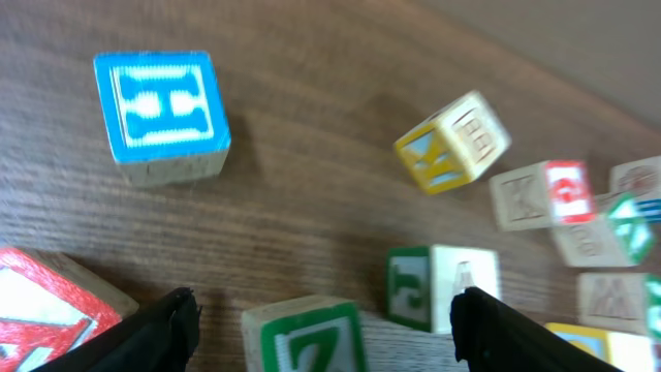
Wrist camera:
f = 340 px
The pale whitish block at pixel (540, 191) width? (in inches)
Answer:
~1.2 inches
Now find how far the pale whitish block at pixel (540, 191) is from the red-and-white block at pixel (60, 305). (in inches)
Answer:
~7.0 inches
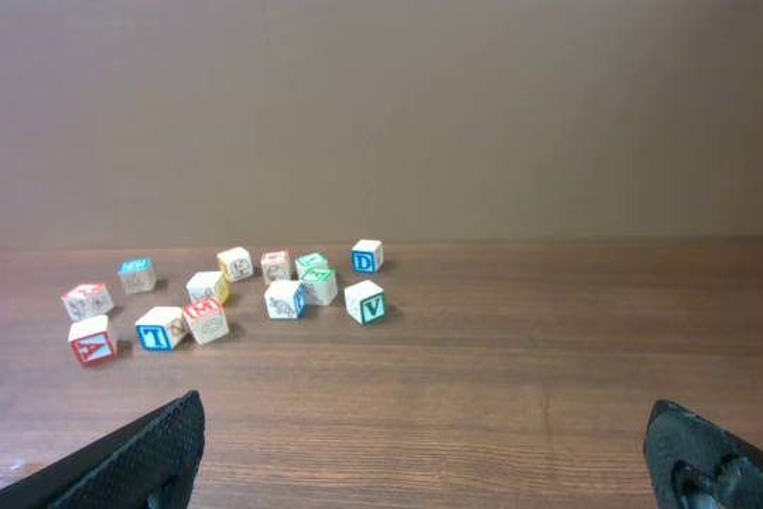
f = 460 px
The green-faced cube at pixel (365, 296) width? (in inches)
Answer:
~1.5 inches
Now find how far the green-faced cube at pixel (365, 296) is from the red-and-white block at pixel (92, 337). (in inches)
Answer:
~9.9 inches
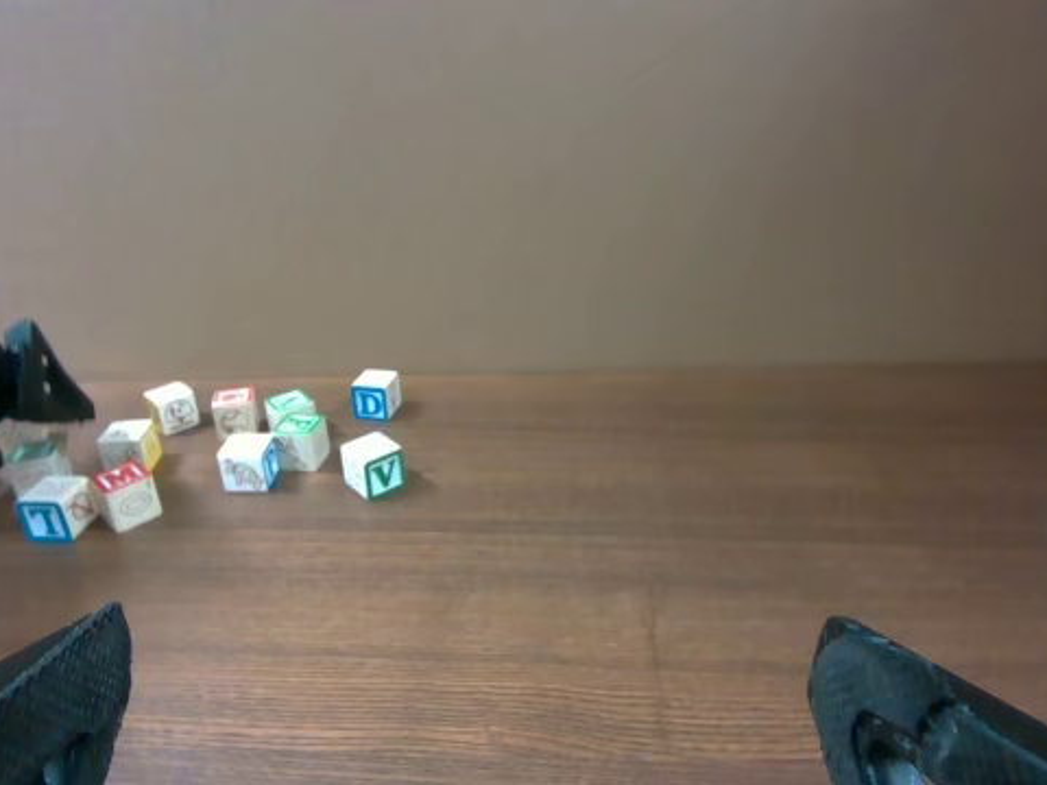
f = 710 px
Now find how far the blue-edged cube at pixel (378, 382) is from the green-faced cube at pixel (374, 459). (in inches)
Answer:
~4.3 inches
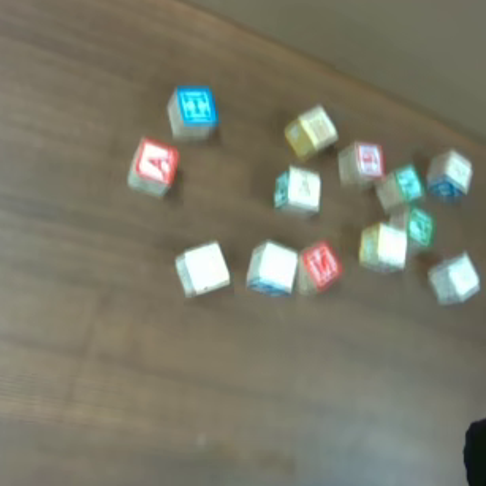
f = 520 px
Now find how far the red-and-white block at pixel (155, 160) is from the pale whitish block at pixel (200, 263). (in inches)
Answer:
~3.4 inches
